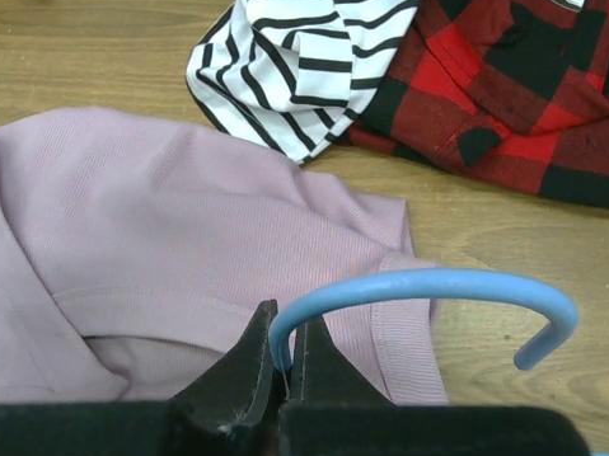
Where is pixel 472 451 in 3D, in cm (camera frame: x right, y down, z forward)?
(1.1, 1.4, 3.1)

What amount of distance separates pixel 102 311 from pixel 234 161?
0.332 feet

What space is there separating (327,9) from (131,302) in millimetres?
180

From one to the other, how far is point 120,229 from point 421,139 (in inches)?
6.20

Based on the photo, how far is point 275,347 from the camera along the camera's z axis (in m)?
0.103

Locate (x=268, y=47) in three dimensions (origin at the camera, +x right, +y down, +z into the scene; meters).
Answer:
(-0.018, -0.092, 0.259)

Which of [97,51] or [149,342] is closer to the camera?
[149,342]

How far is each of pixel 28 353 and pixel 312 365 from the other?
0.202m

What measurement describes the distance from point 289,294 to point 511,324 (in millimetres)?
119

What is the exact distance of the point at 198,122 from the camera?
0.307 m

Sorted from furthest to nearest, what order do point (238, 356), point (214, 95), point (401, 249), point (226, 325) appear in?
point (214, 95) → point (401, 249) → point (226, 325) → point (238, 356)

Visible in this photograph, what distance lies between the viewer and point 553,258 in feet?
0.853

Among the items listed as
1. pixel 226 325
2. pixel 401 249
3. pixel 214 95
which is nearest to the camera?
pixel 226 325

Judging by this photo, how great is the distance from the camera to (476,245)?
267 mm

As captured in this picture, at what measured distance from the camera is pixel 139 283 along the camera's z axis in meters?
0.239

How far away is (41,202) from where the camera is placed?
0.261m

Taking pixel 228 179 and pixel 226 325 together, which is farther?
pixel 228 179

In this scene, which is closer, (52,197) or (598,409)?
(598,409)

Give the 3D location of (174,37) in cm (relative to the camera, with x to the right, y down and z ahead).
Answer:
(-8.3, -12.2, 32.5)

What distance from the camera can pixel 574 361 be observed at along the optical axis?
24.6cm

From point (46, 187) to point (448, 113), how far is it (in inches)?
8.34

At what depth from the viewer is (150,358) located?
0.794 feet

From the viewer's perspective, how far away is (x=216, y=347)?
0.231m
